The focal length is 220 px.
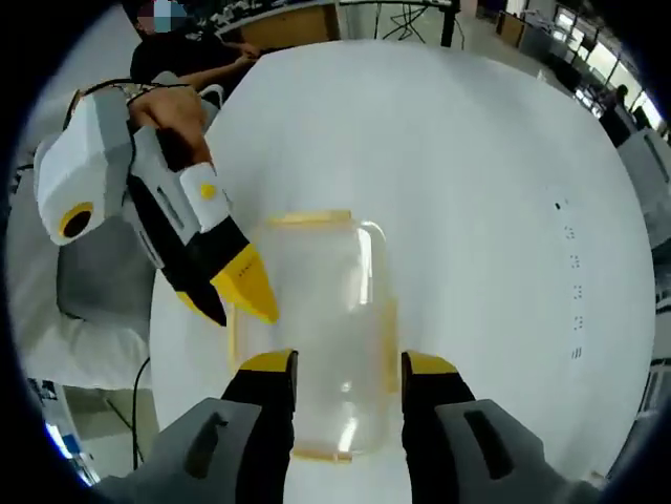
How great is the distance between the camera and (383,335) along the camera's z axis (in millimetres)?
195

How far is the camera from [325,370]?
191 millimetres

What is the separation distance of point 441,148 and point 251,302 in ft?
0.90

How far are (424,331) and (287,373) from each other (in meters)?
0.15

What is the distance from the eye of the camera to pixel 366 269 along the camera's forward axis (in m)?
0.21

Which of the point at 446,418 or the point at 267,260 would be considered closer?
the point at 446,418

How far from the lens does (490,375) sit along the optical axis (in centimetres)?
16.8

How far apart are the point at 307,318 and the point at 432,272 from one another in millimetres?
129

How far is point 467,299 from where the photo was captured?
0.634 ft

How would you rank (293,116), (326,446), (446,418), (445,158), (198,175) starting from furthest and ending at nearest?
(293,116) > (445,158) > (326,446) > (198,175) > (446,418)

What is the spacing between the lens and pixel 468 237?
210mm

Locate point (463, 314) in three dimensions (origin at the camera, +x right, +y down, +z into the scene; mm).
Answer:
(117, 58, 190)

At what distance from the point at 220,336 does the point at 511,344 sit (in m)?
0.32

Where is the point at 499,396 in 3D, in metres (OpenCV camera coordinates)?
(0.167, 0.151, 0.158)

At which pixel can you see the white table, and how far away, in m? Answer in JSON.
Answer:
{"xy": [472, 179], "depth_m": 0.228}

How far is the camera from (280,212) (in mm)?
242

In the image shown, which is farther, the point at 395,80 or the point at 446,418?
the point at 395,80

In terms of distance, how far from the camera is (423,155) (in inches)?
9.57
